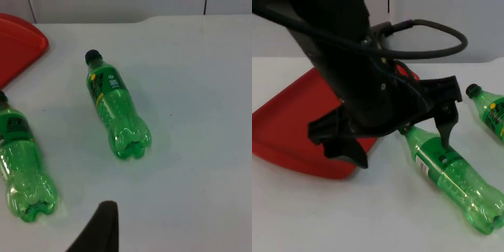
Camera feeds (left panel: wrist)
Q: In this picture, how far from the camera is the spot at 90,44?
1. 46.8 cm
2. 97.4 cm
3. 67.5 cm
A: 3. 67.5 cm
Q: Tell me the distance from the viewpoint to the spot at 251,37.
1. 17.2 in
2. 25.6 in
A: 2. 25.6 in
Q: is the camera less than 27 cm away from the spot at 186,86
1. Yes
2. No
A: 2. No
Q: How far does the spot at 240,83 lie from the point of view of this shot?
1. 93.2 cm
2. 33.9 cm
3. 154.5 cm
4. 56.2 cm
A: 4. 56.2 cm
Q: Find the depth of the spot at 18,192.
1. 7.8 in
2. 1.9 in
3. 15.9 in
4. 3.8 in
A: 3. 15.9 in
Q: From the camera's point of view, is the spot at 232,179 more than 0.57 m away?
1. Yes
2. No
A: 2. No
